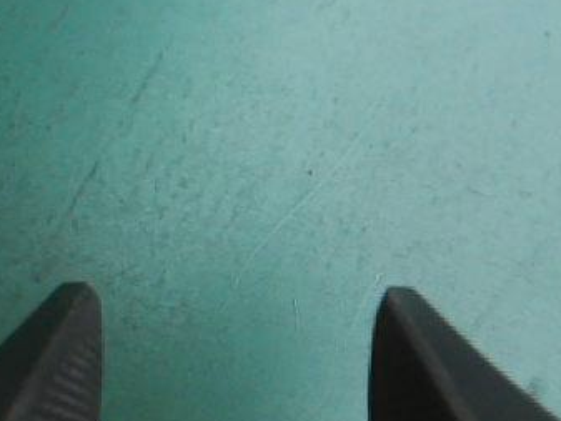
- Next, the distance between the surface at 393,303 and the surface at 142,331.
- 225 millimeters.
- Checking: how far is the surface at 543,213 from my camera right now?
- 340 millimeters.
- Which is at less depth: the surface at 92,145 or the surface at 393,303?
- The surface at 393,303.
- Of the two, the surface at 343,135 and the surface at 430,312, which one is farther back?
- The surface at 343,135.
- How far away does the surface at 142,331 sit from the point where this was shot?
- 327 millimeters.
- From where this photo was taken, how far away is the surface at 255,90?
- 340 millimeters.
